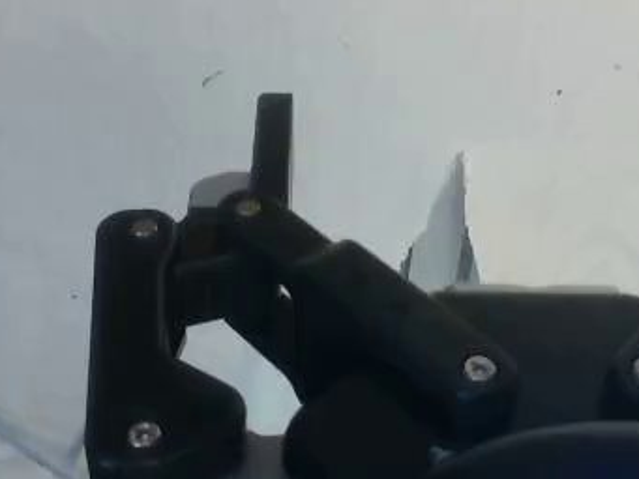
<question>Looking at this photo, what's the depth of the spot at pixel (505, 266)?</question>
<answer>roughly 74 cm</answer>
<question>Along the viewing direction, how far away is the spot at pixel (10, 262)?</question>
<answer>roughly 77 cm</answer>
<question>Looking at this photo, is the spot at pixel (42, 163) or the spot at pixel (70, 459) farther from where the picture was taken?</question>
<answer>the spot at pixel (70, 459)</answer>
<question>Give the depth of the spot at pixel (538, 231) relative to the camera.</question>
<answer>roughly 72 cm</answer>
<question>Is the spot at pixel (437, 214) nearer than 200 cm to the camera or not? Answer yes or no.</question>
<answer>yes</answer>
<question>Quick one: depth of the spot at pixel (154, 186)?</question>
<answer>roughly 72 cm</answer>
